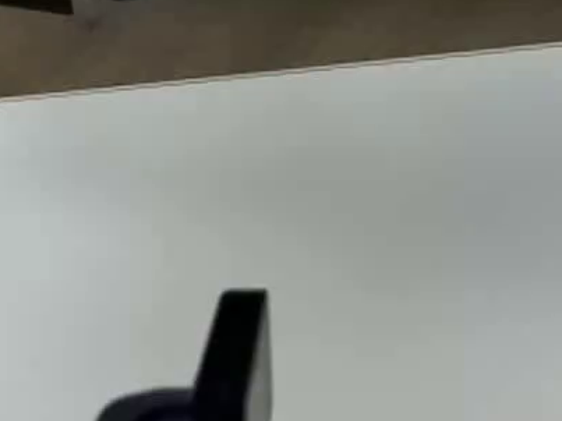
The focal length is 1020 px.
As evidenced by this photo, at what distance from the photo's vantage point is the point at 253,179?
19.61 inches

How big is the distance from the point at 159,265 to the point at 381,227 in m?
0.113

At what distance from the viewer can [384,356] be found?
0.502 m

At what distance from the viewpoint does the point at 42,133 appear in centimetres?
51.3

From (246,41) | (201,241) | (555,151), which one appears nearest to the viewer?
(555,151)

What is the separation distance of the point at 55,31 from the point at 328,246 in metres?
0.937

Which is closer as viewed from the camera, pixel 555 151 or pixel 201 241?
pixel 555 151

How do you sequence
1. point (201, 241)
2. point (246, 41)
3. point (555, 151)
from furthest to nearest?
point (246, 41) → point (201, 241) → point (555, 151)

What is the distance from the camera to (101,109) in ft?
1.660

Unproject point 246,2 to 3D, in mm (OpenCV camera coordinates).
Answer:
(-42, -262, 1289)

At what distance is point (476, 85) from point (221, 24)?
86.4 centimetres

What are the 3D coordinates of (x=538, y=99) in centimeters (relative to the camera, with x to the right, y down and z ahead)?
(11.9, -5.1, 46.6)

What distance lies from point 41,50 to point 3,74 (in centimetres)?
6.1

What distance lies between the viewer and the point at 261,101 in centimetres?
49.0

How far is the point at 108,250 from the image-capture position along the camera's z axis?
1.702 ft

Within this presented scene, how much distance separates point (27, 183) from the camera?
0.520 metres

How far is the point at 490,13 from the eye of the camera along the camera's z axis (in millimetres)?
1233

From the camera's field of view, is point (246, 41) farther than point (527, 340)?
Yes

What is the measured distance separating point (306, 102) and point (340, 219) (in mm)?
59

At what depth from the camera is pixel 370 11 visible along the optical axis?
4.136 feet

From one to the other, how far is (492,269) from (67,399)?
0.748 ft

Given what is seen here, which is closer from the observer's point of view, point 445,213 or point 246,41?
point 445,213

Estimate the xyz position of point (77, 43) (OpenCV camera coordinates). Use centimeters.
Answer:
(-26.0, -21.5, 134.1)
